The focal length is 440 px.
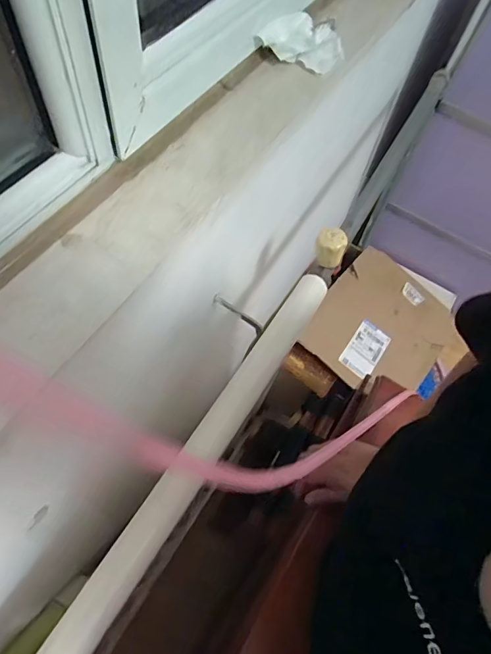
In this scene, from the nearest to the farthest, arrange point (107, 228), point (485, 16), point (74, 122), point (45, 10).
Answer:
point (45, 10) → point (74, 122) → point (107, 228) → point (485, 16)

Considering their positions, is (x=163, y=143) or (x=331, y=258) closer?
(x=163, y=143)

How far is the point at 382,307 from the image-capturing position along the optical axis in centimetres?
105.7

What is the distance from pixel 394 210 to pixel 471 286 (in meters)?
0.364

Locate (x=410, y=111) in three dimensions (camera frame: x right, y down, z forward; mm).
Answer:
(370, -484, 985)

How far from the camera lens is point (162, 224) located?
0.410m

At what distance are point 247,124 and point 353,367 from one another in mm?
556

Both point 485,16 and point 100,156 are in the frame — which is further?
point 485,16

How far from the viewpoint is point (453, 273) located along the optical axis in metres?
1.333

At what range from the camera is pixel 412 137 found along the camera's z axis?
3.323 feet

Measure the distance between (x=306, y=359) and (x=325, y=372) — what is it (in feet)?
0.168

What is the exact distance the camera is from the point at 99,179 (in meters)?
0.412

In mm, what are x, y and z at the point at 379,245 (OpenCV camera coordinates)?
(409, -248, 1342)

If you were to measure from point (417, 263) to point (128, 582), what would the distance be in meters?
1.191

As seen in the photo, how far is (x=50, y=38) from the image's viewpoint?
304 mm

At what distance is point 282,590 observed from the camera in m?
0.508

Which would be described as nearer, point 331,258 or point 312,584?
point 312,584

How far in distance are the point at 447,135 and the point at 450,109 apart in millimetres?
152

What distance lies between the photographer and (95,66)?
1.112 feet

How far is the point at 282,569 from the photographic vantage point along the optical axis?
1.712 feet

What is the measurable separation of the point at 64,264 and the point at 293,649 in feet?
1.528

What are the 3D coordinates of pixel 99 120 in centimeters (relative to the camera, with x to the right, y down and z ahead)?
(-12.6, -17.7, 37.6)

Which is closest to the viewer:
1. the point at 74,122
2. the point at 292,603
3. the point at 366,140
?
the point at 74,122
